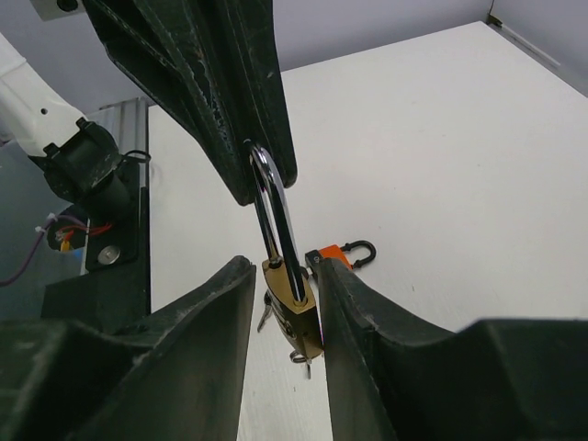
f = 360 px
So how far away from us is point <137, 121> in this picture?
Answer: 67.0 cm
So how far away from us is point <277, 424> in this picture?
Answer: 34.4 cm
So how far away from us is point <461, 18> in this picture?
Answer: 75.7 cm
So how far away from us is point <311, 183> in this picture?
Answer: 52.5 cm
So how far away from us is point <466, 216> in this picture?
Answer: 45.7 cm
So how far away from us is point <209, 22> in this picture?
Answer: 8.7 cm
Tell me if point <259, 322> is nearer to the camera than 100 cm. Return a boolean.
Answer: True
